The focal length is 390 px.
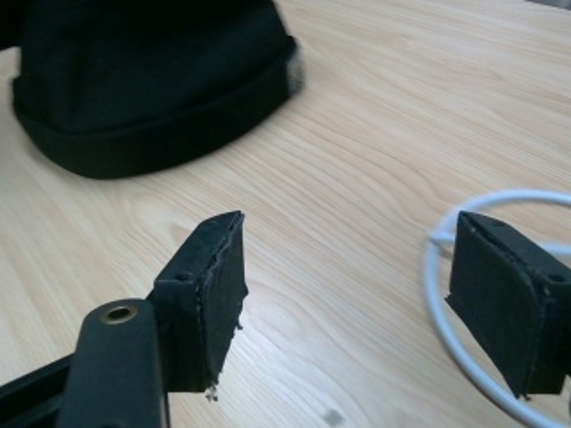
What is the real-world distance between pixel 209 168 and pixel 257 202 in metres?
0.05

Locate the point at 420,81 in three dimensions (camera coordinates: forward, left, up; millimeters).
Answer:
(314, -112, 111)

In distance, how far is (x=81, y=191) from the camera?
25.6 centimetres

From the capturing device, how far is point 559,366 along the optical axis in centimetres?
6.7

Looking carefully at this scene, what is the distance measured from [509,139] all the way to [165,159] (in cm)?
23.1

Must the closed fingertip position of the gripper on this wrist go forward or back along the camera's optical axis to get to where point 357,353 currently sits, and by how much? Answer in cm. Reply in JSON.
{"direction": "forward", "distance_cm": 5.3}

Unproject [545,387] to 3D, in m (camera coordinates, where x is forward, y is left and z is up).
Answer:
(0.069, -0.049, -0.033)

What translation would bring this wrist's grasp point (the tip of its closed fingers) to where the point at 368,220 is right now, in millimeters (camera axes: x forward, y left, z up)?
(104, -30, 5)

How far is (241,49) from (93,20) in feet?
0.34

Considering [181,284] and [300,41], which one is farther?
[300,41]

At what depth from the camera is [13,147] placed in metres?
0.30

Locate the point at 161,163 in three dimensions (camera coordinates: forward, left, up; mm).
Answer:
(257, 80, 33)

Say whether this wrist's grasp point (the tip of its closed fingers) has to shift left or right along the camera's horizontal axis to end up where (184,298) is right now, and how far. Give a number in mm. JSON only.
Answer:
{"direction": "left", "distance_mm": 35}

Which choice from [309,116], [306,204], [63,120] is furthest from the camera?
[309,116]

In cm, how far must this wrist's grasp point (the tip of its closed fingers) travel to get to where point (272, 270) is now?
9.3

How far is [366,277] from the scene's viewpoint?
0.19 metres

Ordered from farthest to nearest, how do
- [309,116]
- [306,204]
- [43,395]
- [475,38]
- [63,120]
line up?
[475,38]
[309,116]
[63,120]
[306,204]
[43,395]

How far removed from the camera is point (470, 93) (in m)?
0.29

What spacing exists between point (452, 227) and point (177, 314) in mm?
171

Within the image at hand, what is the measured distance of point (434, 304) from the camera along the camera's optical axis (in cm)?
17.2

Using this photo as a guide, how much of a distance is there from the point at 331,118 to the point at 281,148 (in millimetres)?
49

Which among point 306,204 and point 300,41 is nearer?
point 306,204

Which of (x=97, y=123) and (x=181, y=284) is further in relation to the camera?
(x=97, y=123)

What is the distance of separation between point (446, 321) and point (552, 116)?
0.20 m

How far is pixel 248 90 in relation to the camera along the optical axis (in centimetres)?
26.7

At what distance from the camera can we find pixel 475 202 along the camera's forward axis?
212 mm

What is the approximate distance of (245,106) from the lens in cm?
26.9
